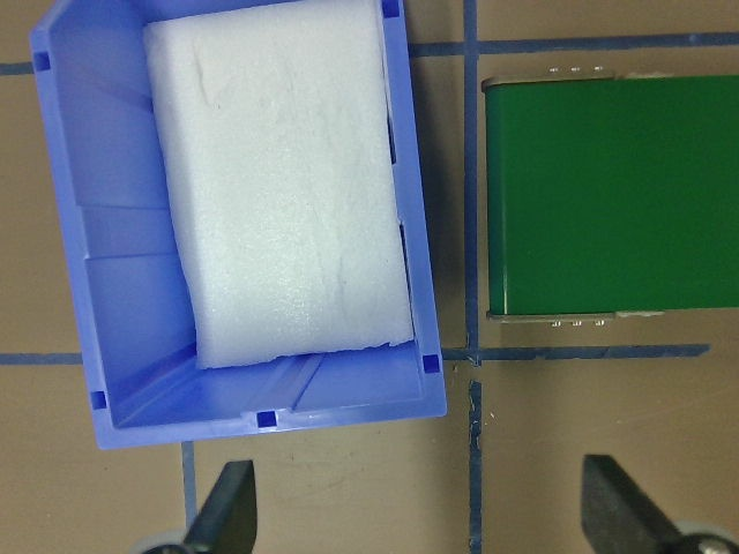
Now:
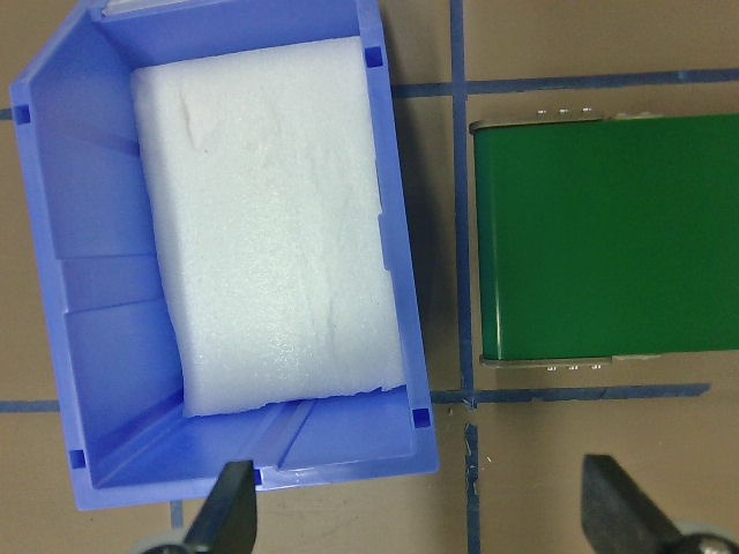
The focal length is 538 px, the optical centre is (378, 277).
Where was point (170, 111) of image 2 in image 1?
[183, 66]
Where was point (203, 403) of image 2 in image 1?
[215, 356]
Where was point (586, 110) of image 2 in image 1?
[597, 69]
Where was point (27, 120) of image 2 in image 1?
[47, 67]
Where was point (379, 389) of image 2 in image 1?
[387, 344]
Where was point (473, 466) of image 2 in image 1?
[477, 422]
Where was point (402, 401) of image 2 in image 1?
[410, 354]
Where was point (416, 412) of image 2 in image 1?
[426, 358]
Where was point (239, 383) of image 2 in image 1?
[251, 336]
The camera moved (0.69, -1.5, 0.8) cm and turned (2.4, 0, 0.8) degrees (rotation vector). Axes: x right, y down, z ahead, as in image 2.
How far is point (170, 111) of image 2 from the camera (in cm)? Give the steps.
Match in image 1: (183, 66)
Lens distortion: small
Corrected for the turn = (183, 66) rotated by (-2.4, 0, -0.8) degrees = (183, 94)
Shift in y = 94 - 111 = -17 px
Pixels from centre = 94 - 277 = -183 px
Depth = (focal length × move down - pixels from centre × move ahead) / shift = (538 × (-1.5) - (-183) × 0.8) / (-17) = (-807 - (-146.4)) / (-17) = -660.6 / (-17) = 38.9 cm
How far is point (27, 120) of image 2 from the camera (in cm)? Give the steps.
Match in image 1: (47, 67)
Lens distortion: small
Corrected for the turn = (47, 67) rotated by (-2.4, 0, -0.8) degrees = (49, 97)
Shift in y = 97 - 120 = -23 px
Pixels from centre = 97 - 277 = -180 px
Depth = (focal length × move down - pixels from centre × move ahead) / shift = (538 × (-1.5) - (-180) × 0.8) / (-23) = (-807 - (-144)) / (-23) = -663 / (-23) = 28.8 cm
